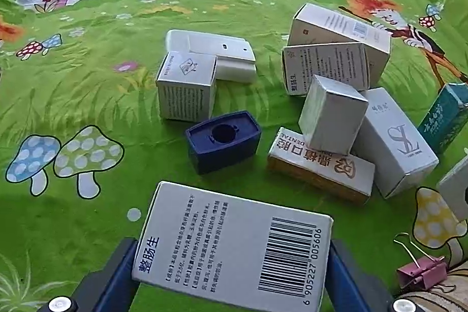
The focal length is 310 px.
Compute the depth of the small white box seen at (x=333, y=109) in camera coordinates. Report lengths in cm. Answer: The camera is 19.7 cm from the small white box seen at (x=333, y=109).
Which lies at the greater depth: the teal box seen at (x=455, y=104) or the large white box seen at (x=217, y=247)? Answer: The teal box.
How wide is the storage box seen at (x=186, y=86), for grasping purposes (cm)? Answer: 4.3 cm wide.
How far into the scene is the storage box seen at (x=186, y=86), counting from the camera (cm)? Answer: Roughly 21.9 cm from the viewpoint.
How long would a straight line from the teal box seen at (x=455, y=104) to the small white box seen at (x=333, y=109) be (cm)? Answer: roughly 10.9 cm
